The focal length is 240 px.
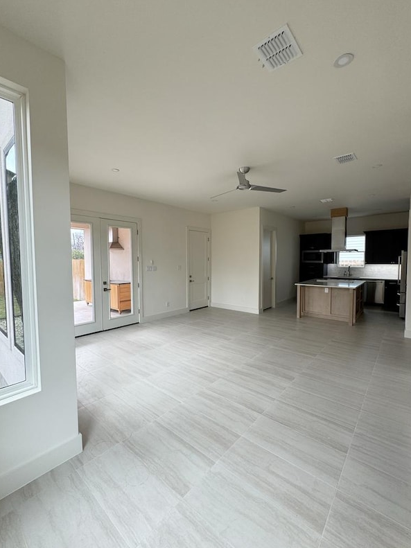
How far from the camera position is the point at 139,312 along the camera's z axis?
5.35 meters

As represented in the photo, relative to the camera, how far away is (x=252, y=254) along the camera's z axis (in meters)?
6.26

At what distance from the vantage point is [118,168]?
140 inches

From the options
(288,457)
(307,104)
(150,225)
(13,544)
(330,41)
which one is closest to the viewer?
(13,544)

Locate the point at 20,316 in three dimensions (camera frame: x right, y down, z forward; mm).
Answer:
(-1295, 300, 1654)

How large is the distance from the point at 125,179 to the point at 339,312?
5.42 meters

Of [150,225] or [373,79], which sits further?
[150,225]

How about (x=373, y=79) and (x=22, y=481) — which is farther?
(x=373, y=79)

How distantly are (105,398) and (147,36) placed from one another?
3.01 metres

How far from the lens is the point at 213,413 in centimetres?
224

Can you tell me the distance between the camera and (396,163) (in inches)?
135

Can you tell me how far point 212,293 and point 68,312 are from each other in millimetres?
5731

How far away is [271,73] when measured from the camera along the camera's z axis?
1719 mm

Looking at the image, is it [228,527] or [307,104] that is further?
[307,104]

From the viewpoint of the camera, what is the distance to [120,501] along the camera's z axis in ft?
4.67

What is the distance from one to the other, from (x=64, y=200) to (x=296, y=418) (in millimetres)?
2607

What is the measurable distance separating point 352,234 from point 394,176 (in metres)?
4.42

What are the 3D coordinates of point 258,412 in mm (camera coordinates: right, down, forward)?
(499, 1303, 2269)

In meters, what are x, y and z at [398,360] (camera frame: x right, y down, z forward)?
(2.72, 1.22, 3.44)

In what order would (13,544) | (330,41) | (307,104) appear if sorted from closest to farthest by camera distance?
(13,544), (330,41), (307,104)

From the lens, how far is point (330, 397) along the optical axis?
2518mm

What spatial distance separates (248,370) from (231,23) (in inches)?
127

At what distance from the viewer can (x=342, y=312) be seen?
5.66 metres
